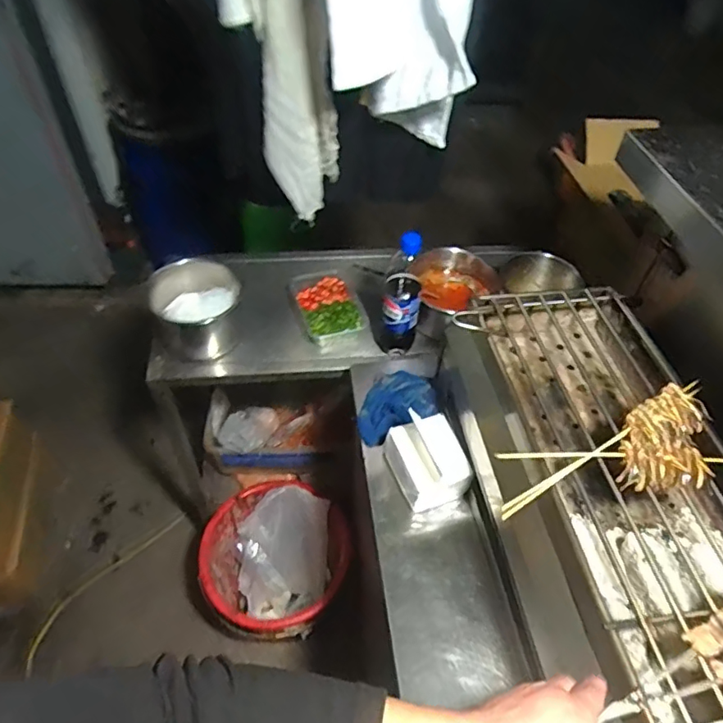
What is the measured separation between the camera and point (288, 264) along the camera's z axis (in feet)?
3.530

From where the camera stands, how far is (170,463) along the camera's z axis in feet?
6.169

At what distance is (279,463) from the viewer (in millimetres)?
1328

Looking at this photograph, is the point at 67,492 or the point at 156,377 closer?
the point at 156,377

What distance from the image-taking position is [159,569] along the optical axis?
5.110 feet

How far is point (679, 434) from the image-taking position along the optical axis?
1.917ft

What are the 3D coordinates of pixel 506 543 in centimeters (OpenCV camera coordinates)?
(17.3, 21.8, 64.8)

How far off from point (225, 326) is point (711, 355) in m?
0.728

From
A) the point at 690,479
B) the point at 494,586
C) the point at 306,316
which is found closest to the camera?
the point at 690,479

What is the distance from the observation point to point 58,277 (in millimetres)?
2277

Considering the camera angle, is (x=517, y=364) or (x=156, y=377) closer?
(x=517, y=364)

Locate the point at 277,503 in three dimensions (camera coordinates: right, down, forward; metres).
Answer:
(-0.202, 0.342, 1.303)

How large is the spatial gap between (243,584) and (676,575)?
1.063 m

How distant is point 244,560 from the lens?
133.7 cm

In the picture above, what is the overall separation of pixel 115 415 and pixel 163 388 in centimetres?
102.1

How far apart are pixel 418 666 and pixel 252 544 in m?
0.775

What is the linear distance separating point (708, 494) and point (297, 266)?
76.8 cm

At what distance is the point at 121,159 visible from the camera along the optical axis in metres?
2.006

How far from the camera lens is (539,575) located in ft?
2.056

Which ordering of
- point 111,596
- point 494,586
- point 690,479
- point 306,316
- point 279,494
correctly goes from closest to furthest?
point 690,479 < point 494,586 < point 306,316 < point 279,494 < point 111,596

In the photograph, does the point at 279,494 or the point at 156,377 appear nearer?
the point at 156,377

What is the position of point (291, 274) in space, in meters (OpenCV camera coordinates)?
(-0.137, -0.170, 1.055)

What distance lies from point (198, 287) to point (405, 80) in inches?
20.32
